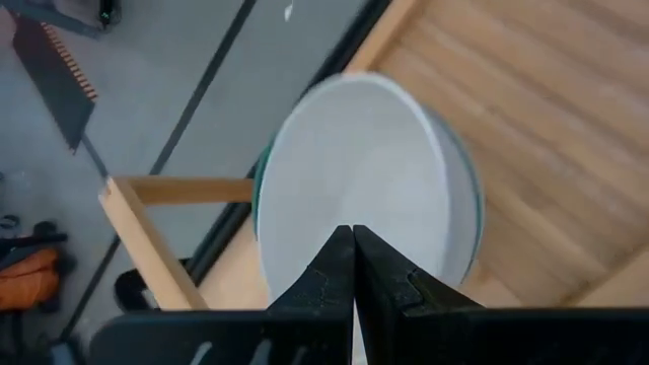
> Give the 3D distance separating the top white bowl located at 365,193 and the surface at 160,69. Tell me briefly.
I'd say 1851 millimeters.
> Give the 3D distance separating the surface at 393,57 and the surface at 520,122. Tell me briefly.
I'd say 112 millimeters.
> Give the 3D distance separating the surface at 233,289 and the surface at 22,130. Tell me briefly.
I'd say 3049 millimeters.
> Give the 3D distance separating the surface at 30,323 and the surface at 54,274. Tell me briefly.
I'd say 664 millimeters.
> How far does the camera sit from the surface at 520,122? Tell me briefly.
Around 229 millimeters.
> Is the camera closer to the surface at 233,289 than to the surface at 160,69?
Yes
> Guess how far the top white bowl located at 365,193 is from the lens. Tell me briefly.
Roughly 217 millimeters.
